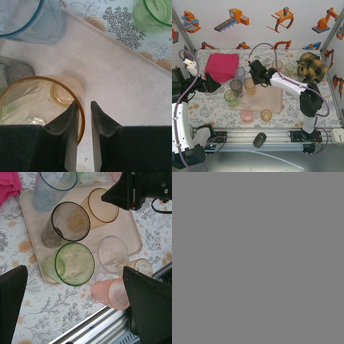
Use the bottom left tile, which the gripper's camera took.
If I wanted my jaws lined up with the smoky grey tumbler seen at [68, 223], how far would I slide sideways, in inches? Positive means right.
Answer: -0.6
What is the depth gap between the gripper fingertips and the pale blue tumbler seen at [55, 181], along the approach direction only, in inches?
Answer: 10.7
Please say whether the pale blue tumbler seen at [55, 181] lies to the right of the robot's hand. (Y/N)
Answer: N
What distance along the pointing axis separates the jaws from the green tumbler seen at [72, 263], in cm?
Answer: 14.0
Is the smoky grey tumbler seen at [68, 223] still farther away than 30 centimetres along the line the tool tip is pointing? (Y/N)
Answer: N
